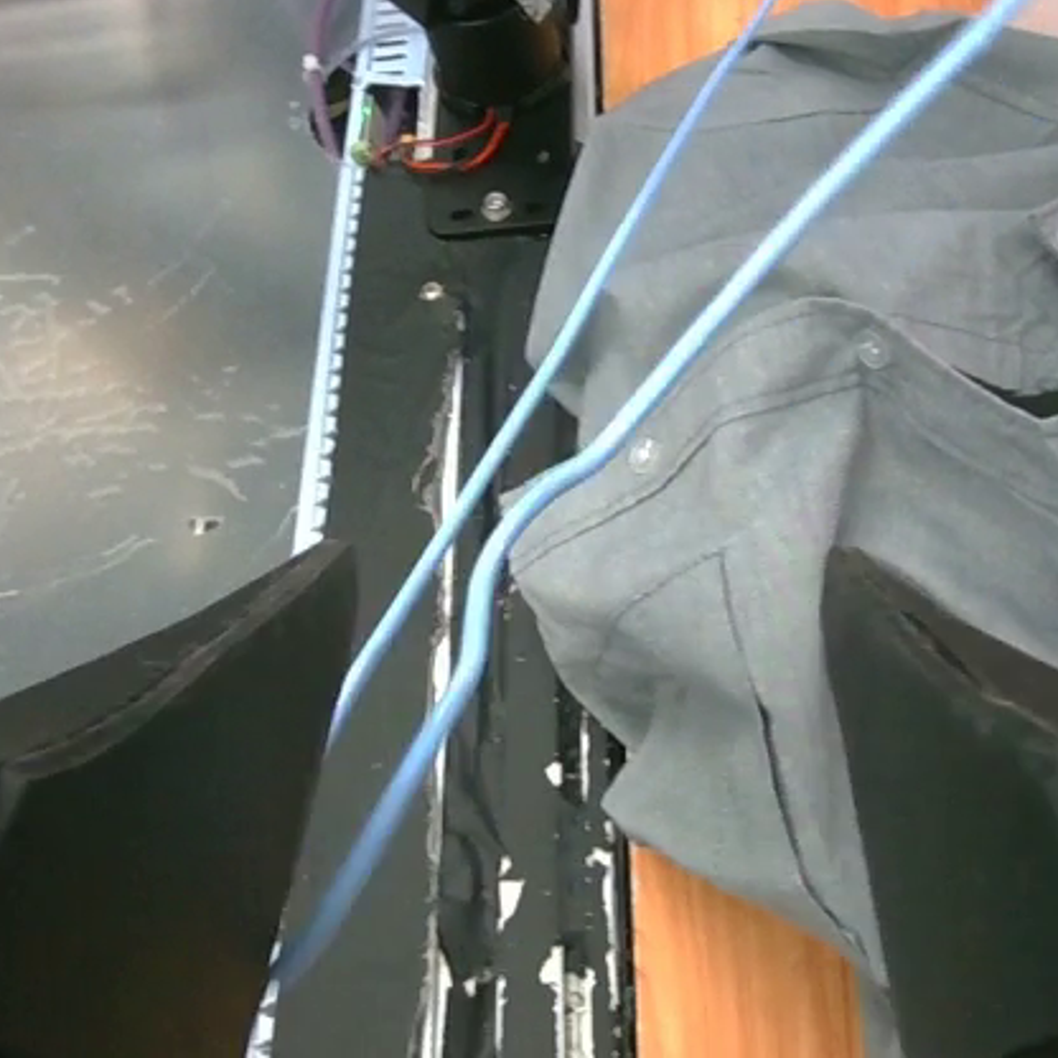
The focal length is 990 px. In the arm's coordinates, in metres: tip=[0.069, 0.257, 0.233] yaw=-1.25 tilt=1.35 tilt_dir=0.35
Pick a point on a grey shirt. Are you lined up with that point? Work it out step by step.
Grey shirt: at (1033, 474)
Spot straight below the gripper: (659, 759)
Gap right in the image ≈ 0.098 m
Gap up in the image ≈ 0.054 m
Image right, in the arm's axes = (cos(yaw), sin(yaw)) = (cos(-1.25), sin(-1.25)) = (0.315, -0.949)
Image up, in the arm's axes = (-sin(yaw), cos(yaw)) = (0.949, 0.315)
Move = gap right * image right + gap up * image up = 0.098 * (0.315, -0.949) + 0.054 * (0.949, 0.315) = (0.082, -0.076) m
Target = tip + move = (0.069, 0.257) + (0.082, -0.076) = (0.151, 0.181) m
Length of the move = sqrt(0.082^2 + (-0.076)^2) = 0.112 m
Lined up (within 0.02 m)? 0.112 >= 0.02, so no
